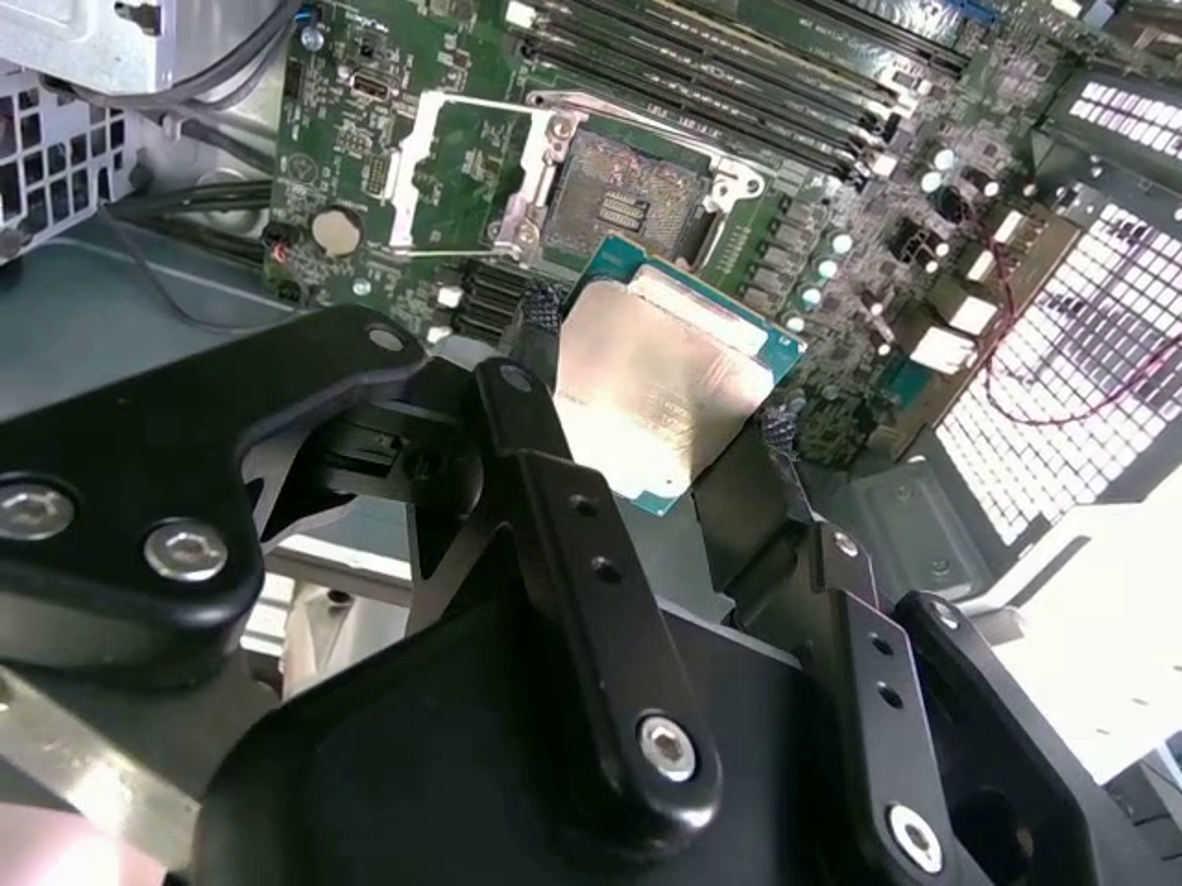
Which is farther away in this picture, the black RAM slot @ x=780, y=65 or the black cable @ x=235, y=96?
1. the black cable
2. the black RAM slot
2
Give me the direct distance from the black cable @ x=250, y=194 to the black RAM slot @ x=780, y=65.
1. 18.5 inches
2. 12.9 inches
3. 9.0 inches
3
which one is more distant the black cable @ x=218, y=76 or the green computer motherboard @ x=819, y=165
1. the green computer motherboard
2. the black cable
1
